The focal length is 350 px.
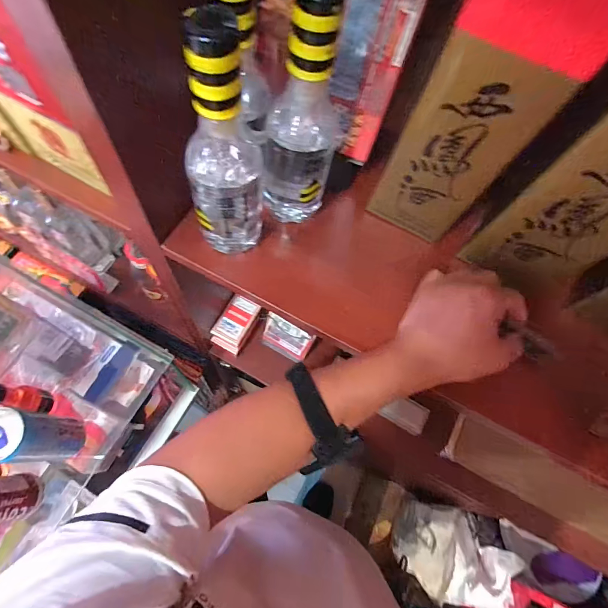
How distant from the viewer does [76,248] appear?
0.729m

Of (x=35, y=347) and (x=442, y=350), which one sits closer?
(x=442, y=350)

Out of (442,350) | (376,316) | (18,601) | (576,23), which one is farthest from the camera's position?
(376,316)

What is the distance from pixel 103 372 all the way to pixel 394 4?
73.2cm

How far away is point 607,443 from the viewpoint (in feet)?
1.115

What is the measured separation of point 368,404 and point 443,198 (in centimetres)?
21.5

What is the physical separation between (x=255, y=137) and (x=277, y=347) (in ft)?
1.684

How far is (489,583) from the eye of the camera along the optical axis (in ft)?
2.407

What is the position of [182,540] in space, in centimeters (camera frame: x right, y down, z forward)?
(-8.2, 15.8, 21.8)

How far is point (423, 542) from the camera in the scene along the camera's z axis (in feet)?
2.757

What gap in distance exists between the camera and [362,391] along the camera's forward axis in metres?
0.297

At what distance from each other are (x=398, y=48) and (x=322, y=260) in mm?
198

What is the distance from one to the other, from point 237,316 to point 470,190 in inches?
19.24

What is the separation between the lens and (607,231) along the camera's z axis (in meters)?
0.310

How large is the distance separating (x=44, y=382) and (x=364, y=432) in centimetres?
100.7

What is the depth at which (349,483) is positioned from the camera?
1248 mm

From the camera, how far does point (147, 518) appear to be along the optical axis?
20.3 cm

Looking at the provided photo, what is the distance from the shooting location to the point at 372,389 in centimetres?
29.7

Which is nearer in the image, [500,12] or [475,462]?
[500,12]

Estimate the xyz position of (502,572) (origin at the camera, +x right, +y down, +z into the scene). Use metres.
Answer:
(0.402, 0.555, 0.730)

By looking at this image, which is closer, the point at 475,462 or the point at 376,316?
the point at 376,316

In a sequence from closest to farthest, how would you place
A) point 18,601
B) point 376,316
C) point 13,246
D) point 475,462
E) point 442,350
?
point 18,601 → point 442,350 → point 376,316 → point 475,462 → point 13,246

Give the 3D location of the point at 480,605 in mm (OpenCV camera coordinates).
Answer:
(361, 628, 729)
